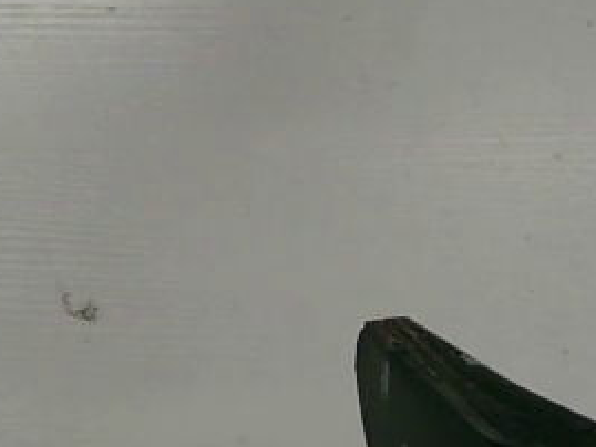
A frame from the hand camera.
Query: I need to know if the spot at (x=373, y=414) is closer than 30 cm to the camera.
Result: Yes
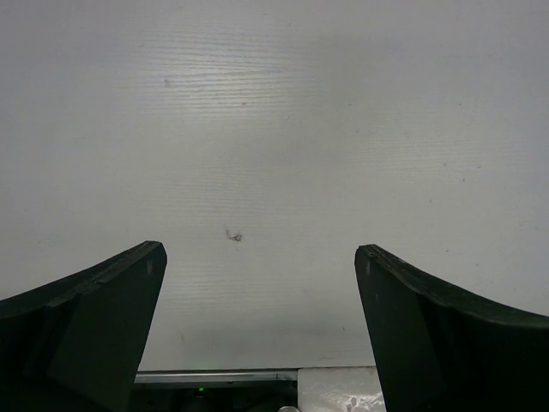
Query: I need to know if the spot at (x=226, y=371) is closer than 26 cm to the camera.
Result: No
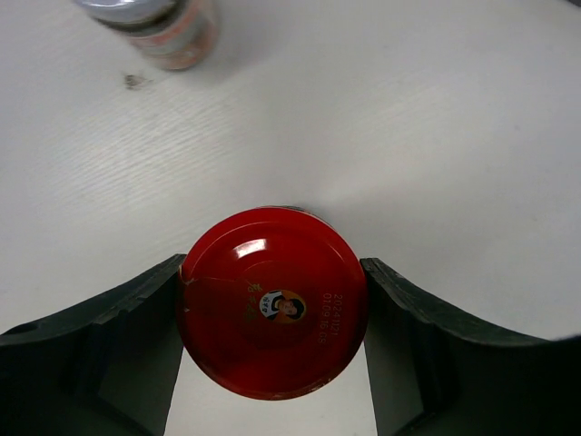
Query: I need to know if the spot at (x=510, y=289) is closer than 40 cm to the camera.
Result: Yes
